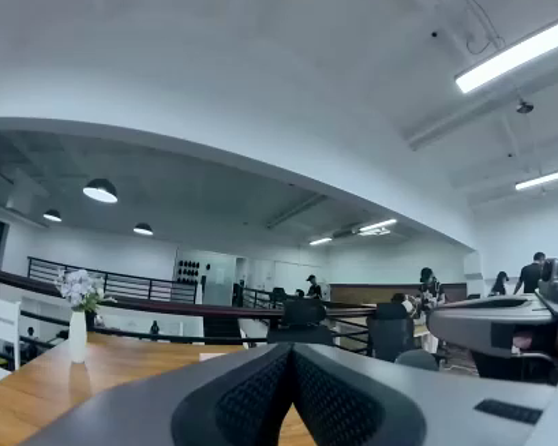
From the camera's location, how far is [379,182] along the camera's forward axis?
7.630 feet

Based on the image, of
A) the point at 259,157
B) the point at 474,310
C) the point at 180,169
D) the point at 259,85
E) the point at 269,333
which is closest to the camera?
the point at 474,310

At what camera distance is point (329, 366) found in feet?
0.240

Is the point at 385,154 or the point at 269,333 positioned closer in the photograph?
the point at 269,333

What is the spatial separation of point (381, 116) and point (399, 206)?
1.408 metres

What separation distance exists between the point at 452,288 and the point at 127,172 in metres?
7.877

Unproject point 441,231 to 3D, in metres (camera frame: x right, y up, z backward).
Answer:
(2.590, -0.083, -2.755)

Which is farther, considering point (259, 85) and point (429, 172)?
point (429, 172)

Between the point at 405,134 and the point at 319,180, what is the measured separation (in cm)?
216.9

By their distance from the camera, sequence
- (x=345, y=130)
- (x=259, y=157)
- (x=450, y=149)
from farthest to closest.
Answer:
1. (x=450, y=149)
2. (x=345, y=130)
3. (x=259, y=157)

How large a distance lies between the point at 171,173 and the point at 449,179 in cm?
570.9

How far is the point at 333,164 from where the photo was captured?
204.7 cm

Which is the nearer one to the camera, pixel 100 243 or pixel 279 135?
pixel 279 135

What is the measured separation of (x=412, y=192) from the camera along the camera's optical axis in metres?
2.625

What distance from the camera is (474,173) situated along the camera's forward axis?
3007 mm

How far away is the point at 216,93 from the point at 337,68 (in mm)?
1538

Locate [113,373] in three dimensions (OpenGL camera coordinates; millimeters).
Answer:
(-642, -551, -545)

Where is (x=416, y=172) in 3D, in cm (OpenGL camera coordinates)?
(214.1, 83.4, -282.9)

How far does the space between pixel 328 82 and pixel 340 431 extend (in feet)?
9.925

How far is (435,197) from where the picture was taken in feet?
9.625

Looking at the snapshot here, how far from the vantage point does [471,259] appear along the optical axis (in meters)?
3.502

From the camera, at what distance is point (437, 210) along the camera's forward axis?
9.336ft

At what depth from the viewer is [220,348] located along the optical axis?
1086 mm
